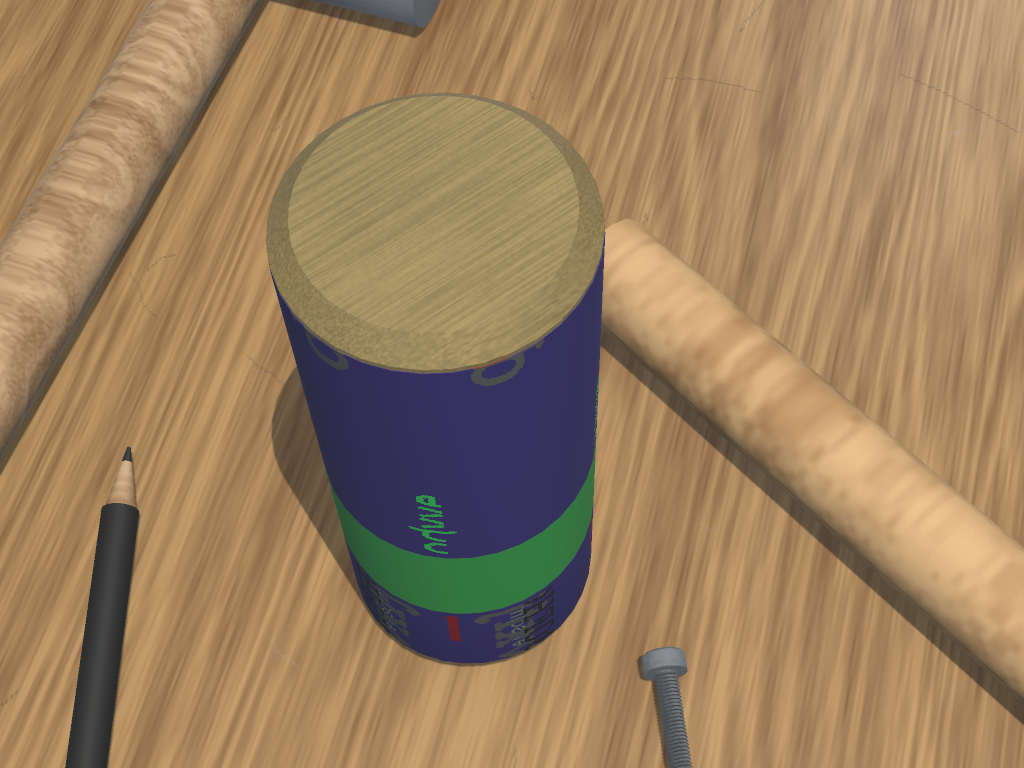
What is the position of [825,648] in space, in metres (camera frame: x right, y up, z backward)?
(0.069, -0.058, -0.350)

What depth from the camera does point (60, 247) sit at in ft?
1.24

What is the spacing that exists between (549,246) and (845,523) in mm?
133

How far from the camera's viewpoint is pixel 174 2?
415 millimetres

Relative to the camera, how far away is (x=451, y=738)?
0.34 meters

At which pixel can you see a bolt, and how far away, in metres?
(669, 697), 0.338 metres

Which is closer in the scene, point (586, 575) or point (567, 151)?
point (567, 151)

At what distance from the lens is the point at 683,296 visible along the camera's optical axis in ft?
1.20

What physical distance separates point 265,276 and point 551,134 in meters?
0.16

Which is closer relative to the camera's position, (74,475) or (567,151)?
(567,151)

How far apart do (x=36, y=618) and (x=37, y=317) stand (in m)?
0.07

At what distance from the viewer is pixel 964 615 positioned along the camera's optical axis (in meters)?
0.33

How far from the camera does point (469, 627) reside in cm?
32.6

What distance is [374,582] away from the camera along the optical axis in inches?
12.79

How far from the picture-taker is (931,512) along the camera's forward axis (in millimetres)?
337

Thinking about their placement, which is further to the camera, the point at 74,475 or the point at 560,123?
the point at 560,123

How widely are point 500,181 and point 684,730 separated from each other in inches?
5.57

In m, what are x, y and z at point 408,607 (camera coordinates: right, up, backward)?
(-0.021, -0.045, -0.324)
